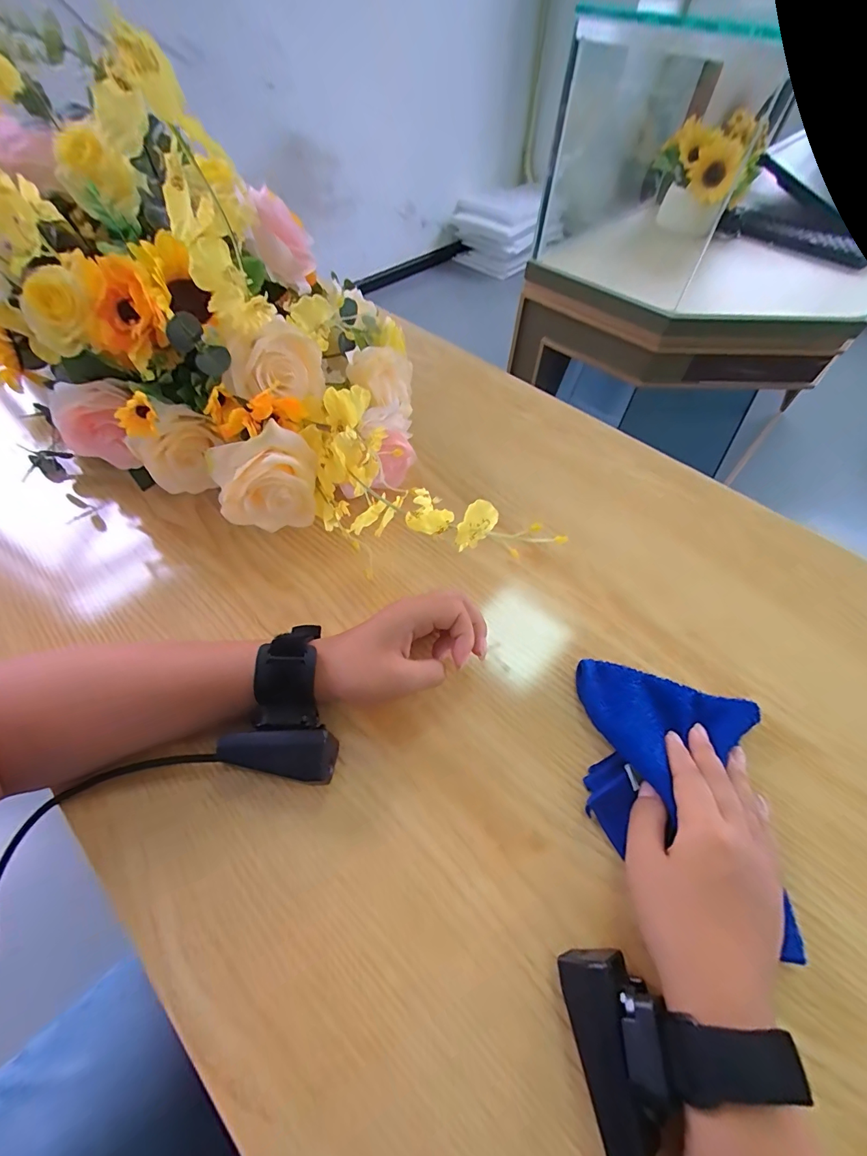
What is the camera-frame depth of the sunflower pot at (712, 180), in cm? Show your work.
Edges: (747, 109), (662, 228)
Real size across the line of sight ≈ 29.2 cm
Apparent size = sqrt((747 - 662)^2 + (228 - 109)^2) = 146 px
Focal length ≈ 430 px
Distance from the camera = focal length * real size / apparent size = 430 * 29.2 / 146 = 86.0 cm
